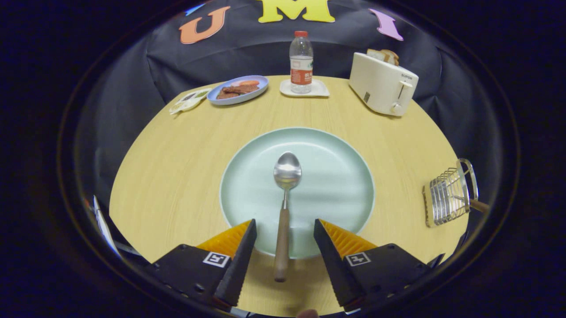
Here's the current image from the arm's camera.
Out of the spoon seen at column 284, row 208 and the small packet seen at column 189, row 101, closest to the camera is the spoon.
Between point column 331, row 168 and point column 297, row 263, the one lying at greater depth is point column 331, row 168.
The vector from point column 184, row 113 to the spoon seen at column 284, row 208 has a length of 46.2 cm.
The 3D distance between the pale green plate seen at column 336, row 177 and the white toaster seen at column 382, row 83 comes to 28.1 cm.
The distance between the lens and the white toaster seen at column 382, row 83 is 22.2 cm.
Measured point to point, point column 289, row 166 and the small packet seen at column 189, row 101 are 47.6 cm apart.
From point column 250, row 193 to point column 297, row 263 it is 12.4 cm.
